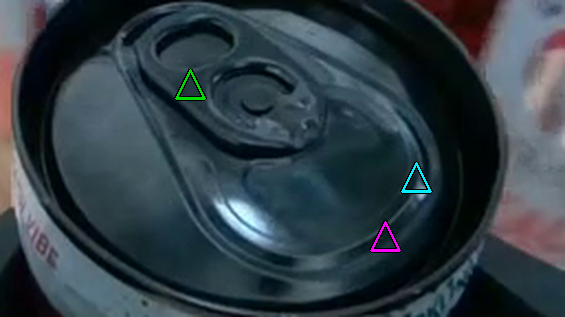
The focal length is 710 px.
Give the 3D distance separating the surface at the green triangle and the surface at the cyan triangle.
Approximately 1.1 inches
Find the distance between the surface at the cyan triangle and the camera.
Approximately 3.2 inches
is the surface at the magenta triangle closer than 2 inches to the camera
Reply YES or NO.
NO
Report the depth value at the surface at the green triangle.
Approximately 3.2 inches
